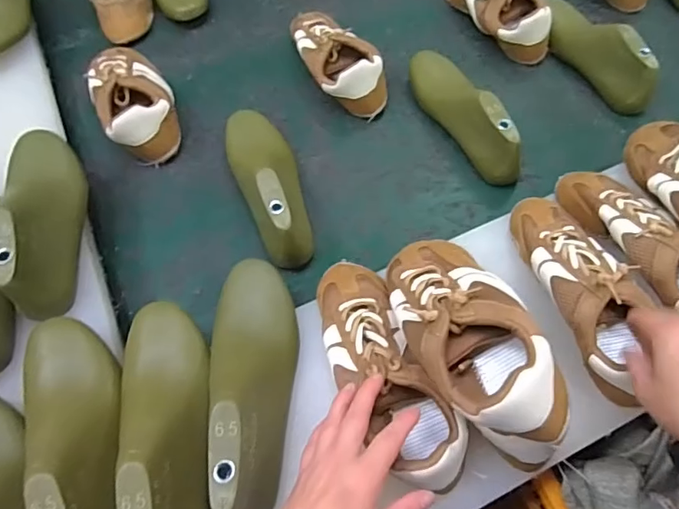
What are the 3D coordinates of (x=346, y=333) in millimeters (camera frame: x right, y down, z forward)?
(7, 72, 456)

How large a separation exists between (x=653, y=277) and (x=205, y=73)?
2.158 feet

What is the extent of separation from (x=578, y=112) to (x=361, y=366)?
0.511m

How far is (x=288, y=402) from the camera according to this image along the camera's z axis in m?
0.469

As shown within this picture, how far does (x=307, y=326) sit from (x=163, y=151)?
340 mm

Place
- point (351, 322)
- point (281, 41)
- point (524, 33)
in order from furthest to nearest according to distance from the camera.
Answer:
point (281, 41)
point (524, 33)
point (351, 322)

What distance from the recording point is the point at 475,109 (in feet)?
2.003

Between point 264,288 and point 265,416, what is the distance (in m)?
0.125

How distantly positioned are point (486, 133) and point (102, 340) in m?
0.484

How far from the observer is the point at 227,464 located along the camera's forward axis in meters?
0.382

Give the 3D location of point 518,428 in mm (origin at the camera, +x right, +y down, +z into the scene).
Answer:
(121, 117, 333)

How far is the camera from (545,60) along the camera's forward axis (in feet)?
2.482

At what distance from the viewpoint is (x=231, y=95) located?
0.749 m

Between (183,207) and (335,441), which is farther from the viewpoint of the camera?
(183,207)

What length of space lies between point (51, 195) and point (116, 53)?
300 mm

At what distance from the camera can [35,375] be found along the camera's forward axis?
47.6 cm

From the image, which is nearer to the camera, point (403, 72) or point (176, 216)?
point (176, 216)

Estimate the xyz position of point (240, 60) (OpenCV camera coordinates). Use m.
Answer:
(-0.151, -0.299, 0.785)

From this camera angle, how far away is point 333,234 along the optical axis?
2.032ft

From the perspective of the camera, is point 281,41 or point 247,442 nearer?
point 247,442

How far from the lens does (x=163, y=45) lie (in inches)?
31.92

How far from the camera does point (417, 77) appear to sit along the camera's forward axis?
0.709 m

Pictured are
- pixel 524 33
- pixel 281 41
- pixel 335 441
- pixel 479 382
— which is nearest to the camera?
pixel 335 441
